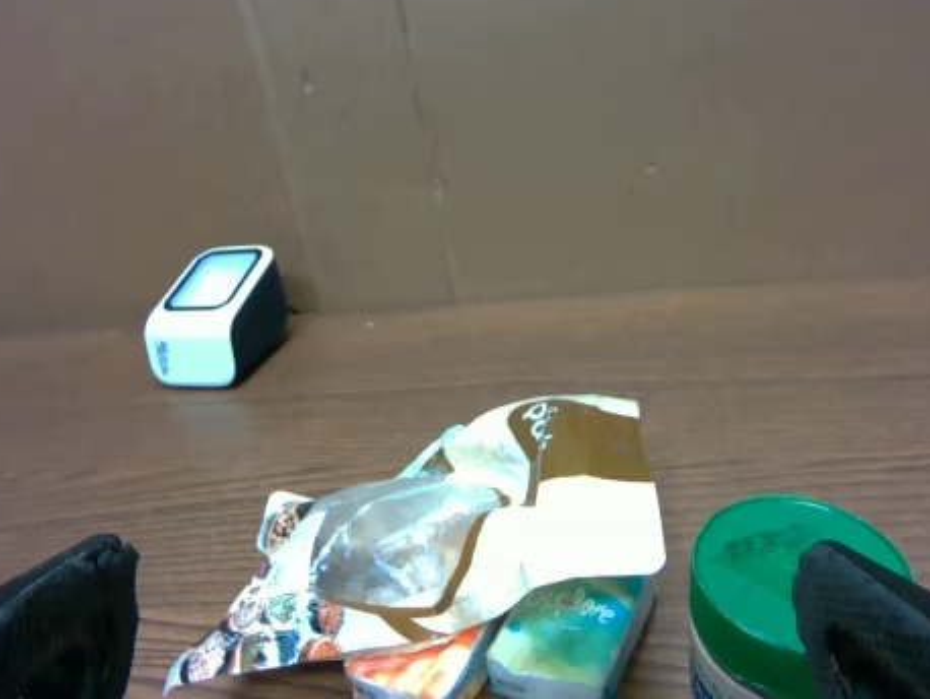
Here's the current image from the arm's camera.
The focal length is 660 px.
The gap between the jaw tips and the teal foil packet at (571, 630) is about 7.6 inches.
